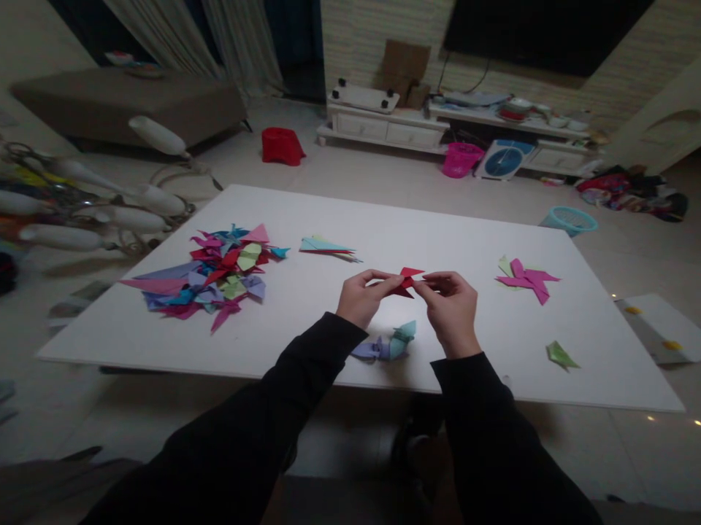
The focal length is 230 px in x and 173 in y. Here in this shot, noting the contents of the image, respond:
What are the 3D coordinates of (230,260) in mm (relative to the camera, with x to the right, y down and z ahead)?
(-249, -2, 526)

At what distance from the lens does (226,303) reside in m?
0.483

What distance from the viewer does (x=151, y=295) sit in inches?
20.43

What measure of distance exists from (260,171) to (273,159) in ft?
0.475

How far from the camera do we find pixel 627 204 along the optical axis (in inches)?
62.71

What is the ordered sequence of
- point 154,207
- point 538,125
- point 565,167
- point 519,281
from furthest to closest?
1. point 565,167
2. point 538,125
3. point 154,207
4. point 519,281

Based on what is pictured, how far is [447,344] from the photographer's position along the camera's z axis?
262mm

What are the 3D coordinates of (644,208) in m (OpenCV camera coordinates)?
(2.437, -0.592, 1.546)

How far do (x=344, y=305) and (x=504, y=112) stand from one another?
2065 mm

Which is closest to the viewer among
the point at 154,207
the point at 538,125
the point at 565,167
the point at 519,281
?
the point at 519,281

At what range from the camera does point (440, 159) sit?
1.855 metres

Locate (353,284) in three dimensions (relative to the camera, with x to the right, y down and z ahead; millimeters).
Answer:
(6, 42, 324)

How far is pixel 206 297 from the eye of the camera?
1.619ft

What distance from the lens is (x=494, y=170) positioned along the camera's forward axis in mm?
1639

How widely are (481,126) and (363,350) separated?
2.094 meters

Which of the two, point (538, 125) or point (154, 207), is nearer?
point (154, 207)

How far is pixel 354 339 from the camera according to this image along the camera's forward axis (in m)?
0.301

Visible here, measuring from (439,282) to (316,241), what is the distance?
15.58 inches

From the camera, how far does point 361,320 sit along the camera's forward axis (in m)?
0.284

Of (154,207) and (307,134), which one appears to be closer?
(154,207)

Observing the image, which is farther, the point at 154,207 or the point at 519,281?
the point at 154,207

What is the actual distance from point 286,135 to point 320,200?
4.245ft

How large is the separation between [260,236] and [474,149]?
6.204 ft
